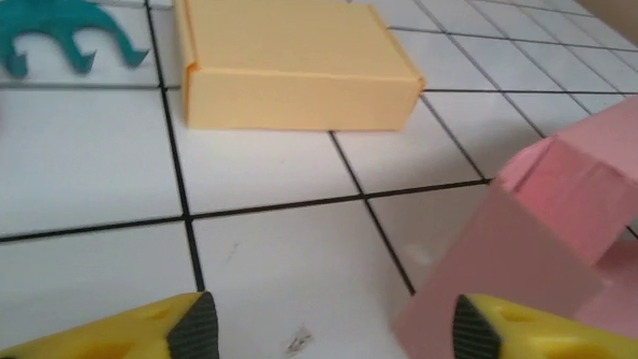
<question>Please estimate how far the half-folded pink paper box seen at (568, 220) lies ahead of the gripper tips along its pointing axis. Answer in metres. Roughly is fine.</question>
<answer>0.06 metres</answer>
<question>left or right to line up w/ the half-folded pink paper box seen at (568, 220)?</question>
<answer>Right</answer>
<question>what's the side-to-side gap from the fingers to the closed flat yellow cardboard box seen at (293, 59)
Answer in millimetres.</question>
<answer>Left by 23 millimetres</answer>
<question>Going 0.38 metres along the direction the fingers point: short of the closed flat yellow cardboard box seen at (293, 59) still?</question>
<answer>No</answer>
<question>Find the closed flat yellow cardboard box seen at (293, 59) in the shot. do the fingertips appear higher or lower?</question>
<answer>Lower</answer>
